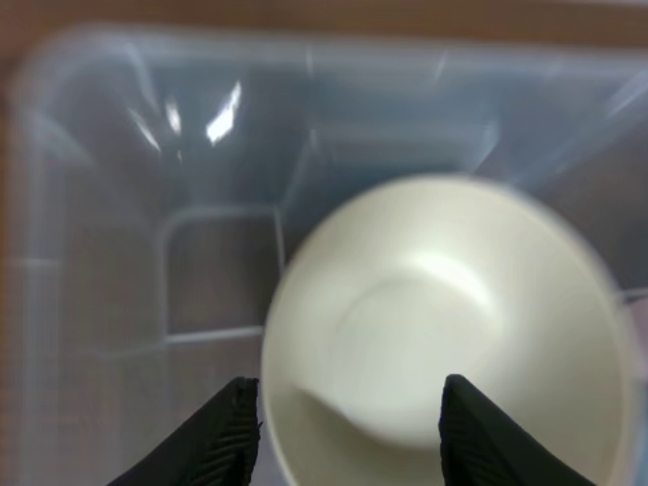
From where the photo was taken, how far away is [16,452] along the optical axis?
221 mm

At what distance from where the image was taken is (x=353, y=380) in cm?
23.6

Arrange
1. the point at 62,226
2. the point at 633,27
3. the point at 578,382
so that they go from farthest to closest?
1. the point at 633,27
2. the point at 578,382
3. the point at 62,226

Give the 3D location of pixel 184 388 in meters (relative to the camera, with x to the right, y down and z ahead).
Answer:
(-0.076, 0.079, 0.242)

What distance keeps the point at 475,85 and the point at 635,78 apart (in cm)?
7.8

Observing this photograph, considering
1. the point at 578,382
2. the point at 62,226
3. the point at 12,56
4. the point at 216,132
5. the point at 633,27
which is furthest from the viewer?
the point at 633,27

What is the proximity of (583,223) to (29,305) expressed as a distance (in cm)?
33.1

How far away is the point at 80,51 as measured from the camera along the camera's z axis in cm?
13.6

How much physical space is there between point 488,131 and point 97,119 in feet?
0.525

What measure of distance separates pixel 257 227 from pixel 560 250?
0.168m

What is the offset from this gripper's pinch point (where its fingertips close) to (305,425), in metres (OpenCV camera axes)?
(-0.011, 0.050, 0.106)

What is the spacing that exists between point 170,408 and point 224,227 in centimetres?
10.5

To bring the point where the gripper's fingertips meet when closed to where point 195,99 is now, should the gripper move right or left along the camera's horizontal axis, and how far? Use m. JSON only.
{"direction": "left", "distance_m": 0.048}

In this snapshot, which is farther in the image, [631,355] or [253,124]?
[631,355]

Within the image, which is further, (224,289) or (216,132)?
(224,289)

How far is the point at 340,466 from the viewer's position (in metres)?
0.206

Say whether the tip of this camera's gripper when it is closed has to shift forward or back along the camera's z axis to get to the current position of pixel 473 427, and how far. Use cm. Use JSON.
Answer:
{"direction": "back", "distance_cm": 2.4}

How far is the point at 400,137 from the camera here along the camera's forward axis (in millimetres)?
195

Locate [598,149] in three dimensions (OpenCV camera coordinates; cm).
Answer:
(14.5, -5.0, 22.5)

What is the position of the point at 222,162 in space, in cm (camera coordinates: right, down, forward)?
(-4.8, -3.8, 20.7)

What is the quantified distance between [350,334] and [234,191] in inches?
4.06

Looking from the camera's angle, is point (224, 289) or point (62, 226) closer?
point (62, 226)

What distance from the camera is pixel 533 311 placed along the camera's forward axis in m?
0.229

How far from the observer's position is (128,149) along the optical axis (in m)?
0.165

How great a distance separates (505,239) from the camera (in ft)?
0.737

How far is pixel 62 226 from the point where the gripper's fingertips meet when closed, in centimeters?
9.1

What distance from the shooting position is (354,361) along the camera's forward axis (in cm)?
23.9
